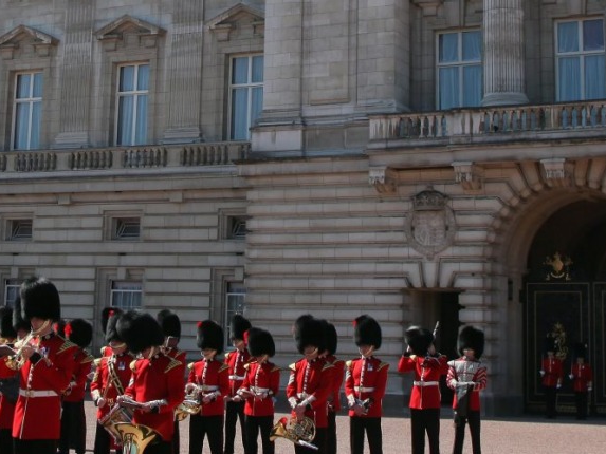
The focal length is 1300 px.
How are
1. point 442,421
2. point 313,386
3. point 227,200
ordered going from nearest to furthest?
1. point 313,386
2. point 442,421
3. point 227,200

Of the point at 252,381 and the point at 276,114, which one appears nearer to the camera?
the point at 252,381

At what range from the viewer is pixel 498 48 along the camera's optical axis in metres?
24.0

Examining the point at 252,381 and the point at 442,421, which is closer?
the point at 252,381

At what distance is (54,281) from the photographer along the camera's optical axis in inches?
1163

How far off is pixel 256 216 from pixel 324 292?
2.13 m

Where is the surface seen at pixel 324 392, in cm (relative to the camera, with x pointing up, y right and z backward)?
(-164, 21, -1286)

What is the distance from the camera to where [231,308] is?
28.1 m

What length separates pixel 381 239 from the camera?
79.4 feet

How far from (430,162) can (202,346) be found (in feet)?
37.5

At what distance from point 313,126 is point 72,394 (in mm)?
12989

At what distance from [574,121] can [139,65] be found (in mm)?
11607

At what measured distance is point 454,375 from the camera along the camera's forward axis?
47.8 feet

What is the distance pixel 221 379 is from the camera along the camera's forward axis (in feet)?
40.6

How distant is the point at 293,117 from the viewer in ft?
83.0

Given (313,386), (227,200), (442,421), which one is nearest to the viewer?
(313,386)

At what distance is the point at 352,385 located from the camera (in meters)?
13.4

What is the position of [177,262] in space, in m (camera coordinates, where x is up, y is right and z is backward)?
(-0.78, -2.78, -28.49)

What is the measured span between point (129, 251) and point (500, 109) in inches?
385

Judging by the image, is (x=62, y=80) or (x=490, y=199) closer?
(x=490, y=199)

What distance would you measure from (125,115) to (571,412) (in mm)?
12233

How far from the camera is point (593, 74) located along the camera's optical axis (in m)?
24.7

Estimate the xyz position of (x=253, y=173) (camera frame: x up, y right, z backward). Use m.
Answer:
(1.05, -0.98, -25.36)
